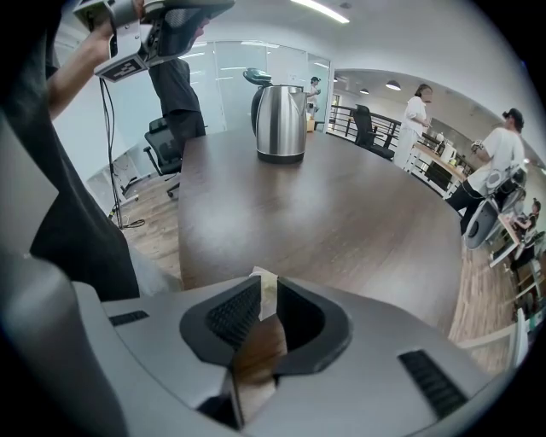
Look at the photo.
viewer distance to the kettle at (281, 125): 0.29 m
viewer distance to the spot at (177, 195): 1.59 m
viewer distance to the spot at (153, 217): 1.30 m
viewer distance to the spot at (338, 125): 3.73 m
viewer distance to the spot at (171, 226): 1.20 m
